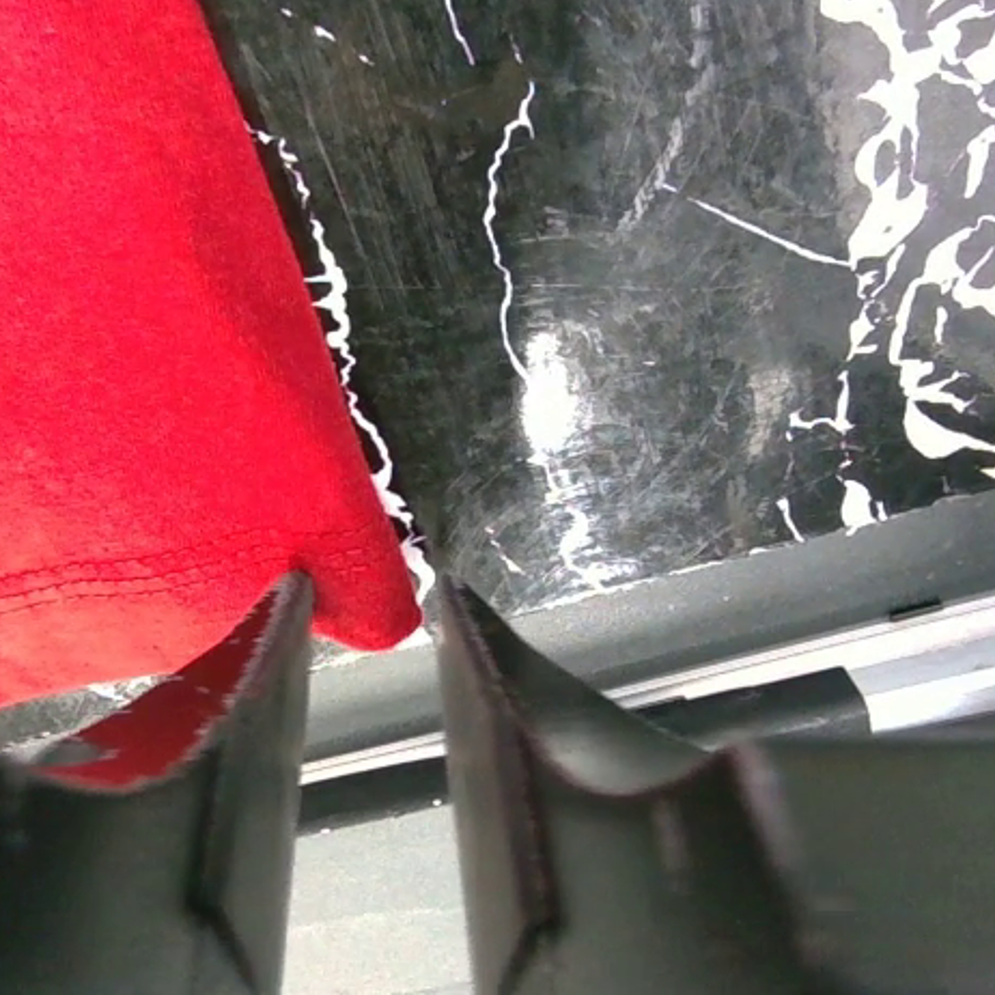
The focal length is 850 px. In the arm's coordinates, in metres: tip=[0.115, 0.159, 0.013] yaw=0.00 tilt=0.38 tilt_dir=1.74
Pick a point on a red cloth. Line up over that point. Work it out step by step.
Red cloth: pixel (16, 423)
Spot straight below the gripper: (371, 597)
Gap right in the picture ≈ -0.057 m
Gap up in the picture ≈ 0.033 m
Picture right, in the arm's axes = (cos(yaw), sin(yaw)) = (cos(0.00), sin(0.00)) = (1.000, 0.000)
Picture up, in the arm's axes = (-sin(yaw), cos(yaw)) = (0.000, 1.000)
Move = gap right × picture right + gap up × picture up = -0.057 × (1.000, 0.000) + 0.033 × (0.000, 1.000) = (-0.057, 0.033) m
Target = tip + move = (0.115, 0.159) + (-0.057, 0.033) = (0.058, 0.192) m
Length of the move = √((-0.057)² + 0.033²) = 0.066 m
Already lined up (within 0.02 m)? 0.066 ≥ 0.02, so no
